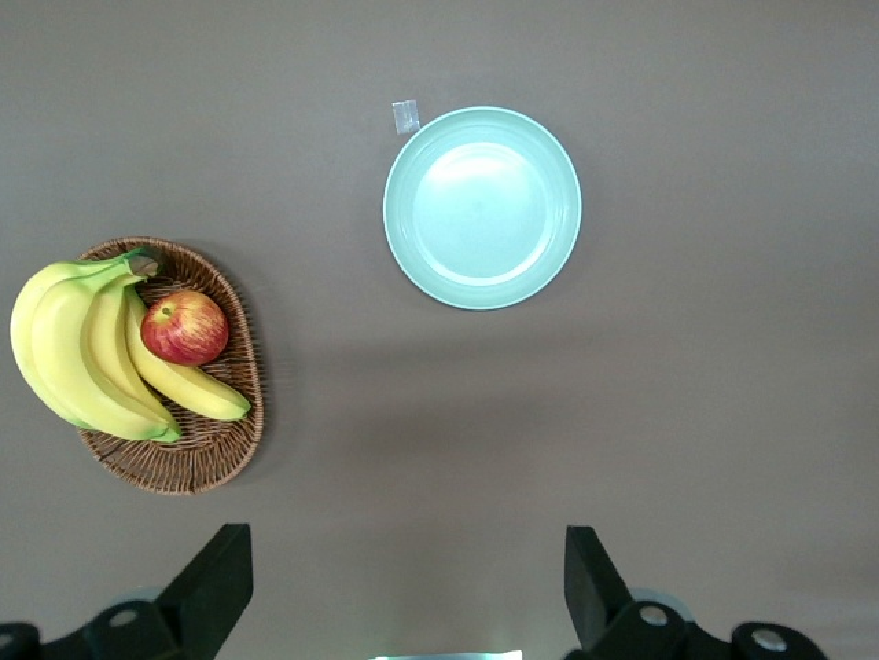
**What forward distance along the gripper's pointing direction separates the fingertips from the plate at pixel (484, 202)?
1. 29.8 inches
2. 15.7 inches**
2

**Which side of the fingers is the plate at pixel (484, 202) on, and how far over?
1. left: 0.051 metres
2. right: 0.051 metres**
2

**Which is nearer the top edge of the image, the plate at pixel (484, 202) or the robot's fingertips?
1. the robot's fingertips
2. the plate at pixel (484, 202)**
2

